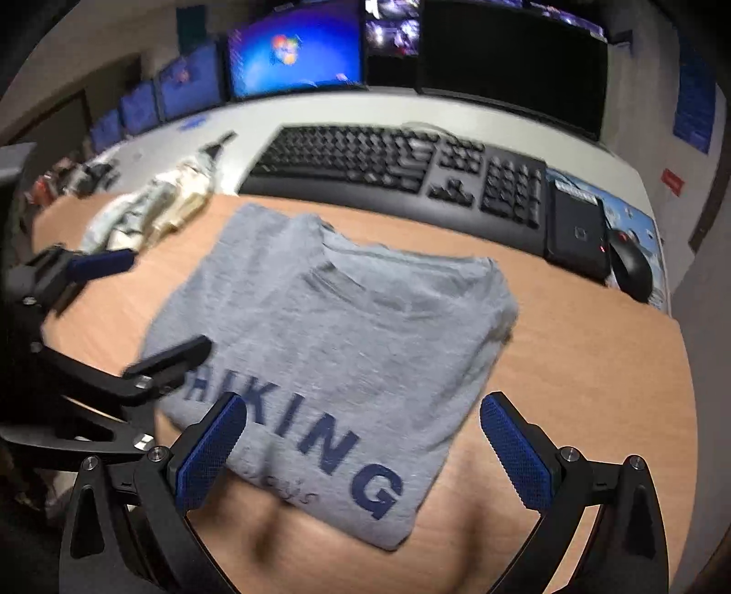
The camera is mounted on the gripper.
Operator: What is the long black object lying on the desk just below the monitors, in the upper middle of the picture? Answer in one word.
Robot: Keyboard
Operator: The surface at (461,348): less than 9.3 centimetres from camera? (Y/N)
Robot: N
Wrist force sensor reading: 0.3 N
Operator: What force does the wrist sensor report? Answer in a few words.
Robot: 0.3 N
Operator: The point at (576,233) from the surface at (251,225), distance? Answer in centimetres. Round it. Don't use digits.
Robot: thirty-five centimetres
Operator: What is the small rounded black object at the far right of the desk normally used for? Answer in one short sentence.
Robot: It is a computer mouse, used to move the pointer and click on things on a screen.
Operator: How far is the point at (576,233) from where the picture was taken? Answer in centimetres. Round it. Don't use digits.
Robot: twenty-five centimetres
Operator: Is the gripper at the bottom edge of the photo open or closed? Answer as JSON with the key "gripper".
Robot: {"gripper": "open"}
Operator: Compare the depth of the surface at (251,400) and the surface at (401,248). Which is farther?
Robot: the surface at (401,248)
